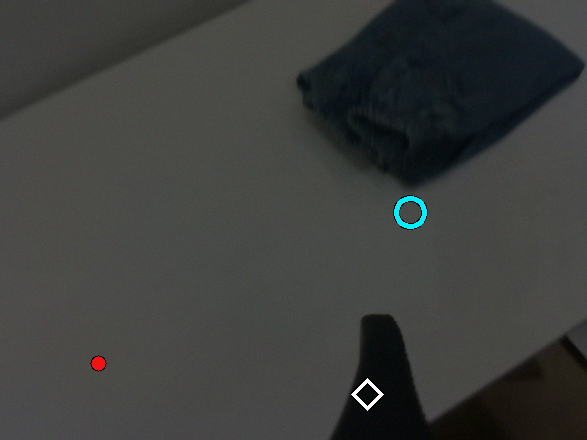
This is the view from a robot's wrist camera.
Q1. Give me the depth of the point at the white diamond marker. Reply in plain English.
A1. The distance between the lens and the point at the white diamond marker is 9.3 cm.

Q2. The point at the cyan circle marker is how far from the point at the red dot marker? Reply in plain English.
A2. Between the point at the red dot marker and the point at the cyan circle marker, the distance is 32.0 cm.

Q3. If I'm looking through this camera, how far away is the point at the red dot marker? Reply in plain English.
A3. The distance from the camera to the point at the red dot marker is 49.5 cm.

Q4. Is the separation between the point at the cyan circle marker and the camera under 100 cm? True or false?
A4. true

